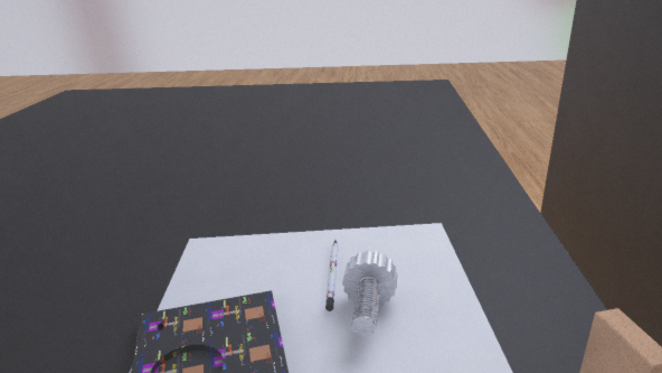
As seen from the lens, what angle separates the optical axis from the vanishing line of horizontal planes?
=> about 24°
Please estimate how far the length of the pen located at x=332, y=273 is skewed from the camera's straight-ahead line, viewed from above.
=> about 4°
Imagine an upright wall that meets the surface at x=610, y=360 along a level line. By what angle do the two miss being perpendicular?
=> about 90°
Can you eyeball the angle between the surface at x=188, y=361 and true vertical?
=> about 90°
